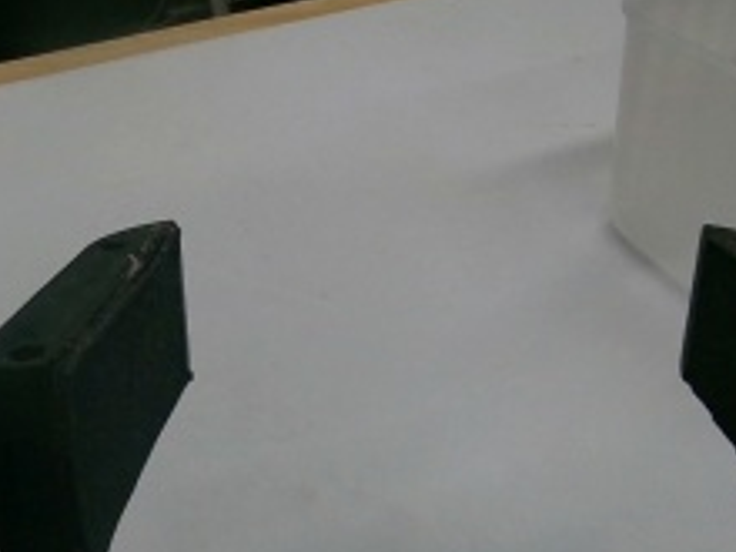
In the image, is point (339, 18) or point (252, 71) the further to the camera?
point (339, 18)

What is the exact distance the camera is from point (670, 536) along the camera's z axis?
7.95 inches

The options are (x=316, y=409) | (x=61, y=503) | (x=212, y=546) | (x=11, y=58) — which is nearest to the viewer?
(x=61, y=503)

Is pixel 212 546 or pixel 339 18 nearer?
pixel 212 546

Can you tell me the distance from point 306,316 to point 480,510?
94 millimetres

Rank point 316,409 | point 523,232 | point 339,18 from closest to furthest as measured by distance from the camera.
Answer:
point 316,409 < point 523,232 < point 339,18

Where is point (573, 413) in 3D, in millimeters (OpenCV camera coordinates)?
(65, 43, 232)

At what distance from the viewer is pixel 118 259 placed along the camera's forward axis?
0.09 m

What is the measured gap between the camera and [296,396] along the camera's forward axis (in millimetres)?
240

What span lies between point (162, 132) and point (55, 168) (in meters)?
0.05

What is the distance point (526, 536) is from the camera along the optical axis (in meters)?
0.20

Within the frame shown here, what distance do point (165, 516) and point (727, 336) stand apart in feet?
0.55

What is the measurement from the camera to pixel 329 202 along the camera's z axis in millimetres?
314

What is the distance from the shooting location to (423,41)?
0.43 m

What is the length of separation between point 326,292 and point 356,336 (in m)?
0.03

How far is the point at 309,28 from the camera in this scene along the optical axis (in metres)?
0.44

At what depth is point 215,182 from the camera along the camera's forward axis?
0.33 meters

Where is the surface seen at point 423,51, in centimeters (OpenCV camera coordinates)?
(3.2, -13.1, 41.6)

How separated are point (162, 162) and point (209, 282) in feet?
0.29

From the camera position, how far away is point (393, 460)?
22.2 centimetres

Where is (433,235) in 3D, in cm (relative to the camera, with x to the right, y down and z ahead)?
(2.7, -1.7, 29.7)

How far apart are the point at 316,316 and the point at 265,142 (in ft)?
0.39

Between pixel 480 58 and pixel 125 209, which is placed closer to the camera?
pixel 125 209
